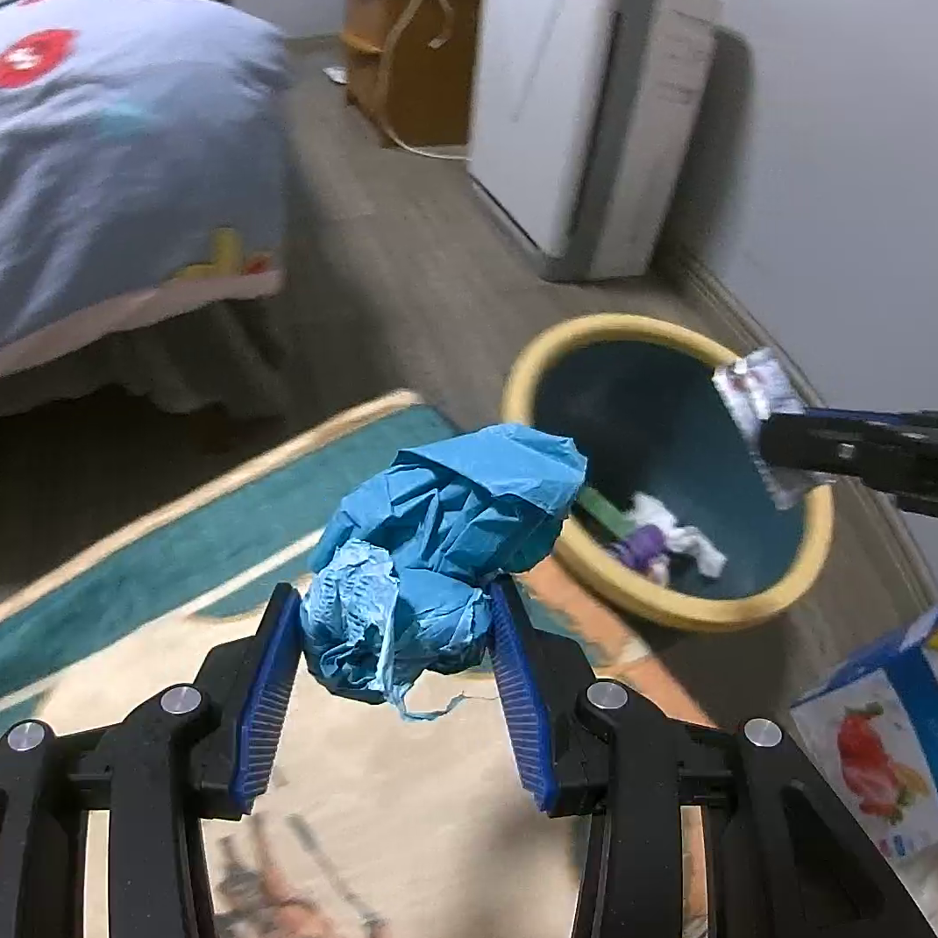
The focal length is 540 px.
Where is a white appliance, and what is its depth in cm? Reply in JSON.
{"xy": [593, 31], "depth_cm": 52.6}
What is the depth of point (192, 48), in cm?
28.7
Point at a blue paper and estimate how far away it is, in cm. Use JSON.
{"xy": [413, 546], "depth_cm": 11.4}
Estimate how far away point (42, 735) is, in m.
0.06
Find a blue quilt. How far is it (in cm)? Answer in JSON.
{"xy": [67, 170], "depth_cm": 28.7}
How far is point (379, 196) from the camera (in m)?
1.05
